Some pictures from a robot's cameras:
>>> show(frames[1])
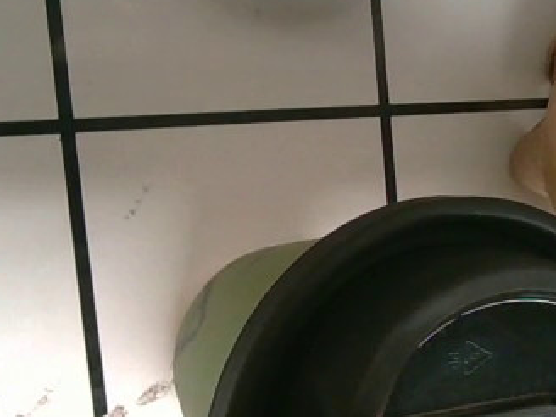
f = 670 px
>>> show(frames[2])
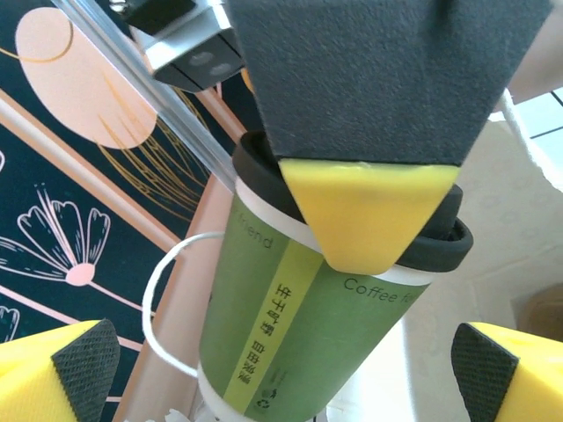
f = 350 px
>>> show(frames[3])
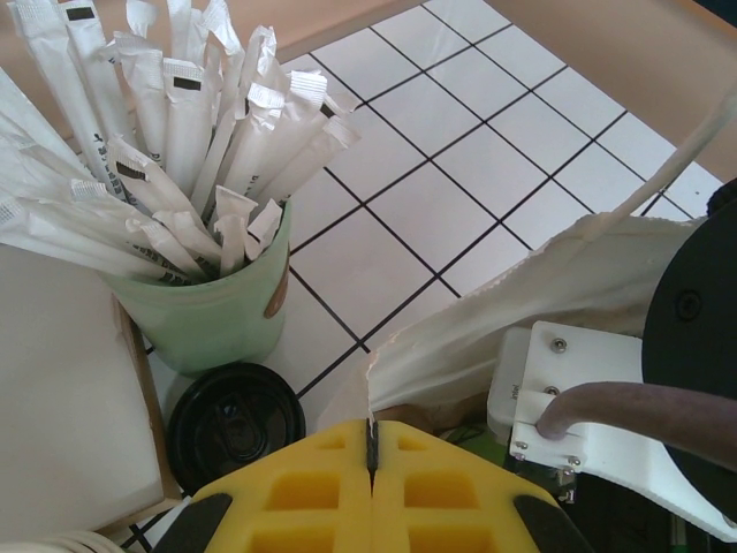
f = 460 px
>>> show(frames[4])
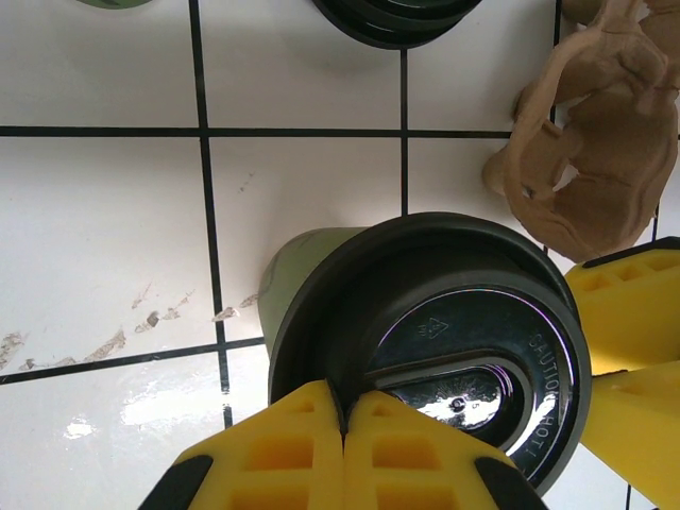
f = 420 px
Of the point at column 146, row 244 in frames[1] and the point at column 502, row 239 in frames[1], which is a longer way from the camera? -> The point at column 146, row 244 in frames[1]
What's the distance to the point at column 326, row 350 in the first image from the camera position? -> Approx. 3.7 inches
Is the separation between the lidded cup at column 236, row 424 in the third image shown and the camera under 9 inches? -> Nope
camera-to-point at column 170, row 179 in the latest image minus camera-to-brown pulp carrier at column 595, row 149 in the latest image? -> Approx. -2.5 inches
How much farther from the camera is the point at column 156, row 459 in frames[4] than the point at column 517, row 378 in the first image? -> 4.1 inches
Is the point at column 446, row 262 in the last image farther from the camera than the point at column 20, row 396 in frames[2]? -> Yep
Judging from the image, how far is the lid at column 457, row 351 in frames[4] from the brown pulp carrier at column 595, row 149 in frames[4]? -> Approx. 8.4 inches
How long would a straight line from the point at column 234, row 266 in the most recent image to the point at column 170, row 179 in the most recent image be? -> Approx. 1.9 inches
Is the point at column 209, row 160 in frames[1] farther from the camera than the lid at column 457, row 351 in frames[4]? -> Yep
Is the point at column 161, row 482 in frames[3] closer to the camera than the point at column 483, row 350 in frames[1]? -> Nope
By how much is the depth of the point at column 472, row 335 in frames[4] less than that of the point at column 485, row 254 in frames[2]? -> 12.8 inches
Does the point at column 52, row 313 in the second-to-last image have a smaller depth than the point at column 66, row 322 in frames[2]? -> Yep
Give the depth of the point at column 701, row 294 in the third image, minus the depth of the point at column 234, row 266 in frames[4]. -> -4.4 inches
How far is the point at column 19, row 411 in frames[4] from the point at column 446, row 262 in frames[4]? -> Approx. 7.5 inches
